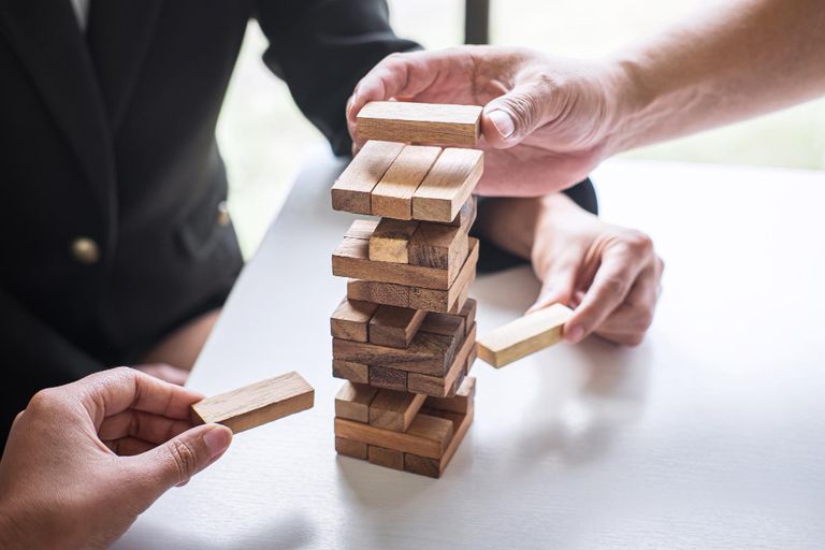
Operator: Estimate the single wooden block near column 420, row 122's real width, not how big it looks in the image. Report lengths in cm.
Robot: roughly 2.2 cm
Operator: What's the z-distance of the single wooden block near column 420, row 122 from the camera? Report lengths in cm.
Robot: roughly 77.9 cm
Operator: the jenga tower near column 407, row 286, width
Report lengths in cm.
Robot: roughly 8.1 cm
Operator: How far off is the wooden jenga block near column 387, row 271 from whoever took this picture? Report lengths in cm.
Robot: roughly 78.1 cm
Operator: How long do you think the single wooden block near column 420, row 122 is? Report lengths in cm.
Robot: roughly 7.1 cm
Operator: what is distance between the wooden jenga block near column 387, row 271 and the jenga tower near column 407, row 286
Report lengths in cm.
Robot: roughly 1.5 cm
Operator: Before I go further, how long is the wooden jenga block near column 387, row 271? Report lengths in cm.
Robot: roughly 7.0 cm
